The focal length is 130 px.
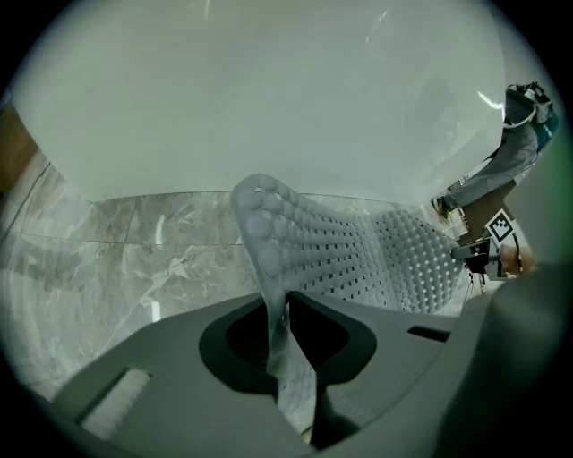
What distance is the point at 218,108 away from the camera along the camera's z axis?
11.8 cm
